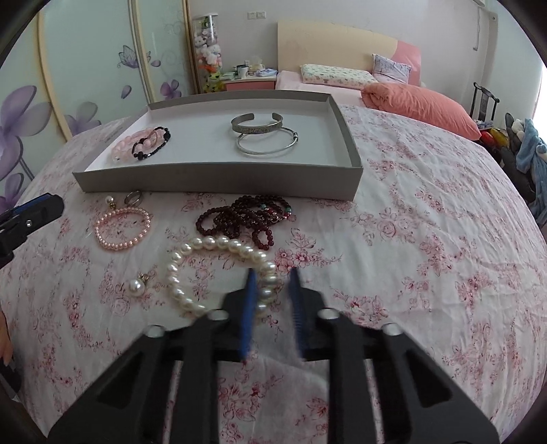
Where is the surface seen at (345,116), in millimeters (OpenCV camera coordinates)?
(116, -170, 296)

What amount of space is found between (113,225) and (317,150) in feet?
0.744

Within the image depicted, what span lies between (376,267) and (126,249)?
193 millimetres

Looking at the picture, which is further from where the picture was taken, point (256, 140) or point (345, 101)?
point (345, 101)

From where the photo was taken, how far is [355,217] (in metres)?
0.161

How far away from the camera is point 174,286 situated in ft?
0.407

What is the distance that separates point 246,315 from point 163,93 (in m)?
1.864

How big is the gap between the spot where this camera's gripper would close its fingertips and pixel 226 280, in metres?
0.031

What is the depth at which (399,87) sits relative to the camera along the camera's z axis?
84.7 cm

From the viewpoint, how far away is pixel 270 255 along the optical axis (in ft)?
0.460

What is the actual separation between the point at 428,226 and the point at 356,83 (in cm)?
170.1

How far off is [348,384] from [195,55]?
2445 millimetres

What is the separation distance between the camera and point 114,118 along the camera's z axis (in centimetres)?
90.0

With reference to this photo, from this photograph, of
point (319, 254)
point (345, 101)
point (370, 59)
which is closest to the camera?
point (319, 254)

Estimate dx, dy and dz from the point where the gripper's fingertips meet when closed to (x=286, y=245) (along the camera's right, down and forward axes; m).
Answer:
(0.008, -0.020, 0.016)

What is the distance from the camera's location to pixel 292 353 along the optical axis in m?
0.100

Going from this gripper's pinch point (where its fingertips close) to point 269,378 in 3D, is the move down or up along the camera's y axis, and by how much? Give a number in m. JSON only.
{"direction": "down", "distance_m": 0.048}

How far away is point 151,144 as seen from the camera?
0.239 meters

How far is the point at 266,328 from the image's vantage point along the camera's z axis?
0.110 metres

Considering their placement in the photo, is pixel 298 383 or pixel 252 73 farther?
pixel 252 73

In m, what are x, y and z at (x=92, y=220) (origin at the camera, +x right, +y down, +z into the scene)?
(-0.194, -0.001, 0.165)

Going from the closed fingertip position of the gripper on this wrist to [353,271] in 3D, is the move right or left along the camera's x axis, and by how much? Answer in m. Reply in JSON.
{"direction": "right", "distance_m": 0.052}

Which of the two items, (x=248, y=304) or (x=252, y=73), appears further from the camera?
(x=252, y=73)

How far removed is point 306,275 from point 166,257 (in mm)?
100

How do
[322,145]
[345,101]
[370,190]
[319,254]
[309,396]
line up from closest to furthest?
[309,396] → [319,254] → [370,190] → [322,145] → [345,101]

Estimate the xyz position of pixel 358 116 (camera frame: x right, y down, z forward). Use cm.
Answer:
(14.0, -17.2, 29.6)

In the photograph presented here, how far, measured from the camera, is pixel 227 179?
0.537 feet
